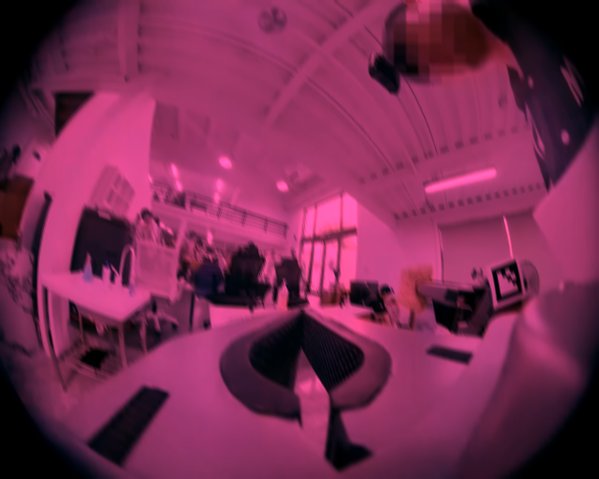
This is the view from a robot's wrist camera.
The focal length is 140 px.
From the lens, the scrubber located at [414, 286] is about 0.2 metres away.
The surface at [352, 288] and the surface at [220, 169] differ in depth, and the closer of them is the surface at [352, 288].
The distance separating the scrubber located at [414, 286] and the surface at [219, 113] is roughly 2.0 metres.
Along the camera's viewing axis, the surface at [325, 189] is 5.5 metres out.
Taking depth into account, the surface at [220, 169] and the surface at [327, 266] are 6.2 metres apart.
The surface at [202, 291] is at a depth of 1.6 metres.
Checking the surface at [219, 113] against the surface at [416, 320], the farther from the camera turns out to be the surface at [416, 320].
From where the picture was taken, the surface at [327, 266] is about 5.3 metres away.
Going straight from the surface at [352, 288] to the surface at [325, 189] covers 3.9 metres.
